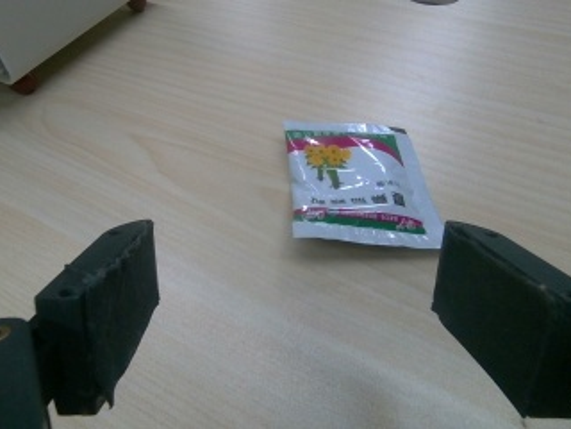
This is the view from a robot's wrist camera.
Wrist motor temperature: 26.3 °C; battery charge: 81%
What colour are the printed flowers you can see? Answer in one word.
Yellow
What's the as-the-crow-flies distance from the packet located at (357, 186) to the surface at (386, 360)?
~7.7 centimeters
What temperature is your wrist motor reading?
26.3 °C
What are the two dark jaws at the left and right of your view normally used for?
They are used for gripping and holding objects.
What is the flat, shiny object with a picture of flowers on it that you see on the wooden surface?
It is a small sealed packet.
